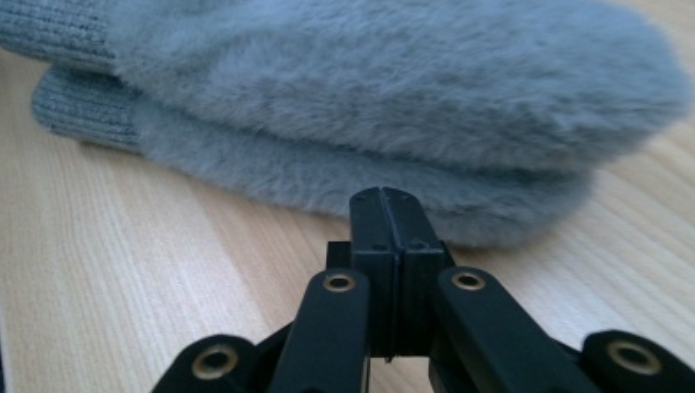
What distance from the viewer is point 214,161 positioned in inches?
5.87

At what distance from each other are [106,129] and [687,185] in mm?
229

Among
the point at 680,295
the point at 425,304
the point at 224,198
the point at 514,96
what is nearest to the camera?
the point at 425,304

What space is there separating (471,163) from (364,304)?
0.07 m

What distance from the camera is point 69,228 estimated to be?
0.518ft

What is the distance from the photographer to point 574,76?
0.314 feet

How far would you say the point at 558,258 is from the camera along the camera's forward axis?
0.423 ft

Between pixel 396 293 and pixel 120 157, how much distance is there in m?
0.16

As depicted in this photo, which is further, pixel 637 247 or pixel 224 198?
pixel 224 198

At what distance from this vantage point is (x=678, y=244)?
0.416ft

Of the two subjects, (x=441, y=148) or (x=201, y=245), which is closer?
(x=441, y=148)

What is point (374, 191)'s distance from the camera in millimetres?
98

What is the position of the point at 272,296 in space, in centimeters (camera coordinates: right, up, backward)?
(-2.6, -3.5, -13.3)

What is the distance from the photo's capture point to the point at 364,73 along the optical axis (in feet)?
0.36

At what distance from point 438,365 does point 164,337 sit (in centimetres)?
9.8

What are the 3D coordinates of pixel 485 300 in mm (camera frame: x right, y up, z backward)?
(23, -17, -62)

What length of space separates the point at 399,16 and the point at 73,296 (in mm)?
149

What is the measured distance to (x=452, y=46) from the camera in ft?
0.34

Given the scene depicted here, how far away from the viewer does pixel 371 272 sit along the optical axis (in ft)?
0.24

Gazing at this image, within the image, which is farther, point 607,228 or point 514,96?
point 607,228

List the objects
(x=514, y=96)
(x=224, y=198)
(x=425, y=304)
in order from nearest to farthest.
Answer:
(x=425, y=304)
(x=514, y=96)
(x=224, y=198)

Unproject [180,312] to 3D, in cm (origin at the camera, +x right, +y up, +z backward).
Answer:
(-5.8, -4.0, -13.3)

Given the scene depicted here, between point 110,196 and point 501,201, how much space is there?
15.6cm
